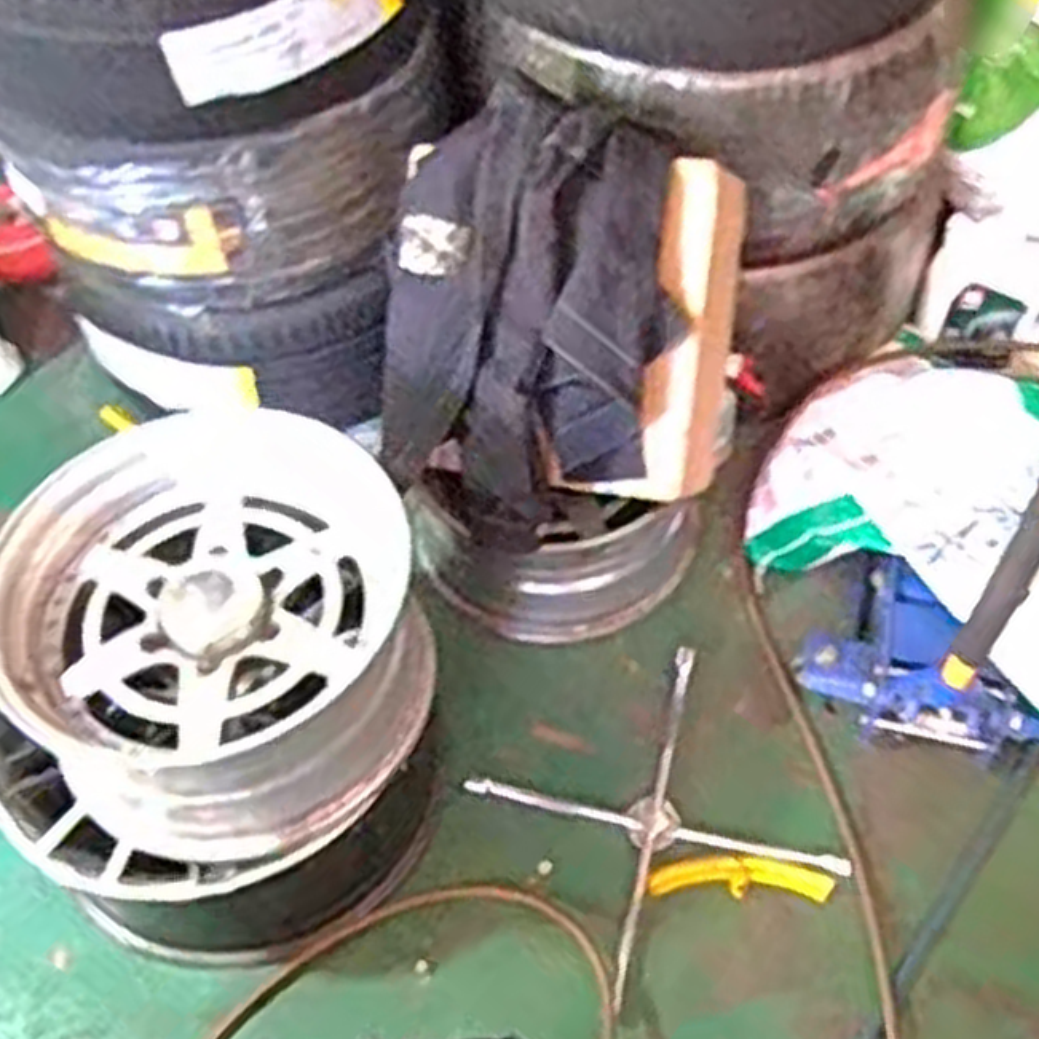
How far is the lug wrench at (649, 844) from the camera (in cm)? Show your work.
Opposite edges: (673, 657), (832, 893)
Real size across the line of sight ≈ 37.0 cm
Apparent size = sqrt((832 - 673)^2 + (893 - 657)^2) = 285 px
Focal length ≈ 1250 px
Depth = focal length * real size / apparent size = 1250 * 37.0 / 285 = 162.3 cm
